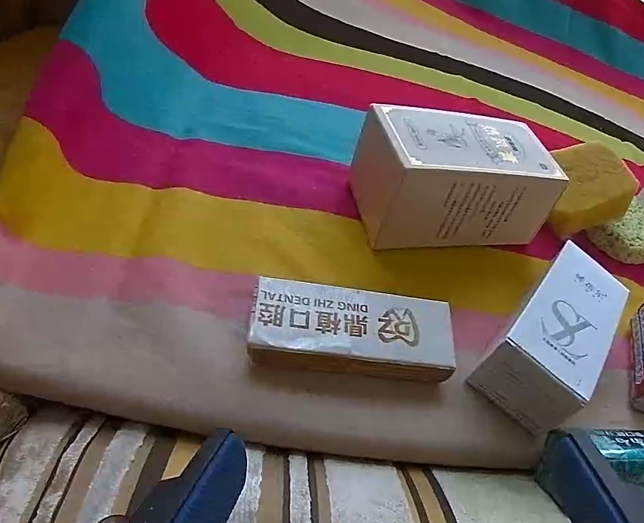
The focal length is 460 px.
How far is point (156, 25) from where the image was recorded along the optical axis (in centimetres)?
24.9

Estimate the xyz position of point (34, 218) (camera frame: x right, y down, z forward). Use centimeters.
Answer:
(-13.2, -2.3, 18.1)

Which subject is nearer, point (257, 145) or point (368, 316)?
point (368, 316)

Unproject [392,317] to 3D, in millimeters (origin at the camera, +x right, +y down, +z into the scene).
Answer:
(27, 21, 174)

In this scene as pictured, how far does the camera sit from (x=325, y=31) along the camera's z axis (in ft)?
1.216

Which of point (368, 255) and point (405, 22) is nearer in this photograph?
point (368, 255)

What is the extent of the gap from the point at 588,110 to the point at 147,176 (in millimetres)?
445

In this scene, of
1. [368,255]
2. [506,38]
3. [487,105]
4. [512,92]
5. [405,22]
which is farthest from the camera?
[506,38]

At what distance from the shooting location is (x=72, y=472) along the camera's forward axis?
127 mm

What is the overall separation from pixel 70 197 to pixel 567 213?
26.1 centimetres

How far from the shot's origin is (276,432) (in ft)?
0.510

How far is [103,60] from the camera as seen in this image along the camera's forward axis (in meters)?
0.207

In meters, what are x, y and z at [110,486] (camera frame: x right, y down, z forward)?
(-0.070, 0.068, 0.123)

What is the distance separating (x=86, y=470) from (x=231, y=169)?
16.1 centimetres

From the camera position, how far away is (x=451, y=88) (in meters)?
0.357

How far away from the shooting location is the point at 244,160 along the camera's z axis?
0.797 feet

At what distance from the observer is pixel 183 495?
0.082 meters

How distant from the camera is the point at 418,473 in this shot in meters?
0.155

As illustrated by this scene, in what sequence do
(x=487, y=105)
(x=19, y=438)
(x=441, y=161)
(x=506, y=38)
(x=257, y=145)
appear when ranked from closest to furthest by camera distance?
(x=19, y=438)
(x=441, y=161)
(x=257, y=145)
(x=487, y=105)
(x=506, y=38)

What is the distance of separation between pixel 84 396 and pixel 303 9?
35.8 centimetres

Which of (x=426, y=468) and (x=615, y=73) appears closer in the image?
(x=426, y=468)

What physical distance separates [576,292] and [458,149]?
0.083 m

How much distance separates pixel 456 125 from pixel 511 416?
13.8 centimetres
